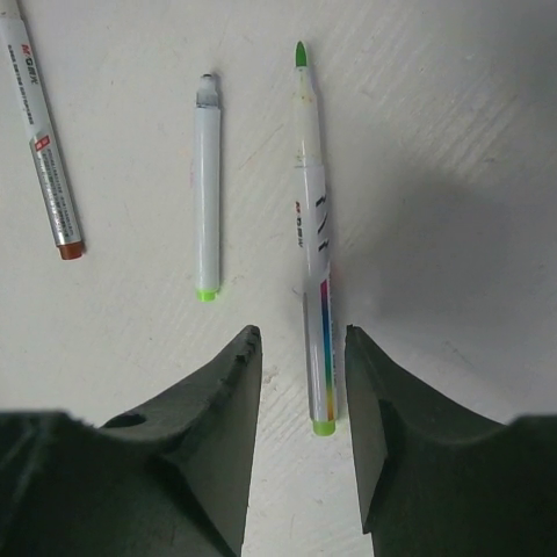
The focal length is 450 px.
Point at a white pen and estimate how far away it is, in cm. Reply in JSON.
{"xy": [207, 150], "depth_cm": 15.8}
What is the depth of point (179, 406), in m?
0.08
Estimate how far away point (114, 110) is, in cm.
17.9
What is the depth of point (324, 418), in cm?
16.9
